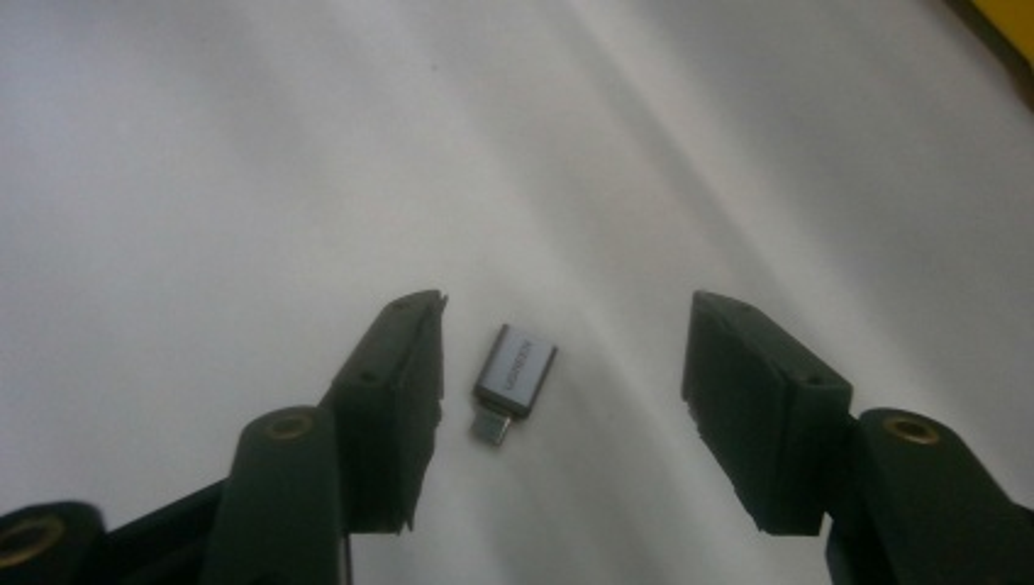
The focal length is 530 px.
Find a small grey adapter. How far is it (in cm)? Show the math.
Pixel: (515, 371)
Edge pixels: (485, 440), (531, 335)
Apparent size = sqrt((531 - 485)^2 + (440 - 335)^2) = 115 px
Real size ≈ 2.7 cm
Depth = focal length * real size / apparent size = 530 * 2.7 / 115 = 12.4 cm
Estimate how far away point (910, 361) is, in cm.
14.0
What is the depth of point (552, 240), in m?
0.142
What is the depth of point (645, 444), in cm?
12.9
